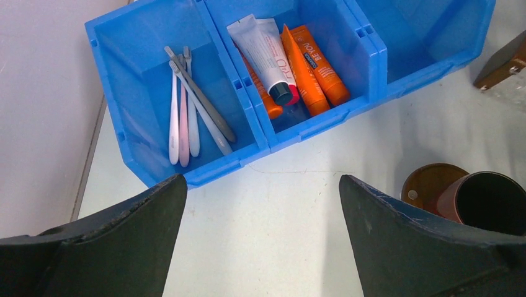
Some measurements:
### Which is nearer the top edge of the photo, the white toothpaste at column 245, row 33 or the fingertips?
the white toothpaste at column 245, row 33

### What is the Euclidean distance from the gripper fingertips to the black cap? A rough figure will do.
220 mm

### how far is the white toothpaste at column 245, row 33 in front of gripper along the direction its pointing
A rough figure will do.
317 mm

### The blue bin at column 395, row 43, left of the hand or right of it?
right

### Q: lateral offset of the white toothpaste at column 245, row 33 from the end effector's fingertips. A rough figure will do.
27 mm to the left

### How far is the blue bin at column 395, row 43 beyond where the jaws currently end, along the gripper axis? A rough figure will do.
319 mm

